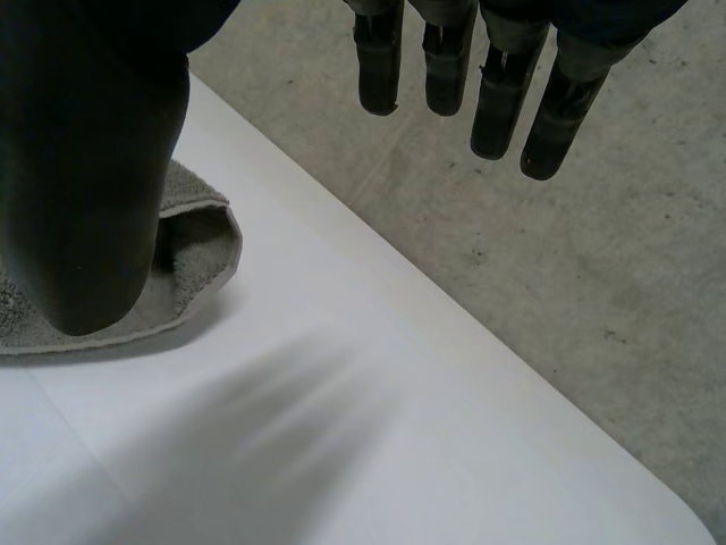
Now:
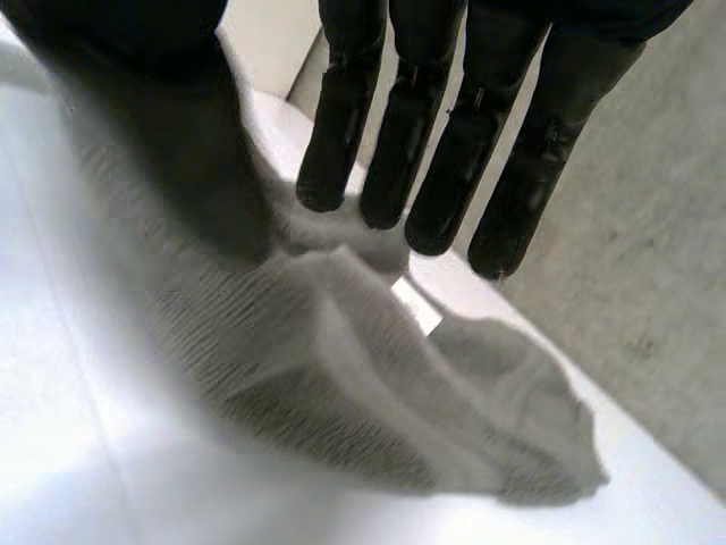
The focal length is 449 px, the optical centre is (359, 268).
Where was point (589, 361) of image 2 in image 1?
[436, 271]
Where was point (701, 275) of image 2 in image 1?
[514, 195]
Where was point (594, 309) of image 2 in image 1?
[439, 228]
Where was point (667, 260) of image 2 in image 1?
[491, 184]
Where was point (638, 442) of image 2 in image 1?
[470, 329]
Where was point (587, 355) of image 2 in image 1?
[434, 267]
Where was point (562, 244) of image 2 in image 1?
[412, 174]
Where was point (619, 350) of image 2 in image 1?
[458, 260]
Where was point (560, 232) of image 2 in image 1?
[411, 163]
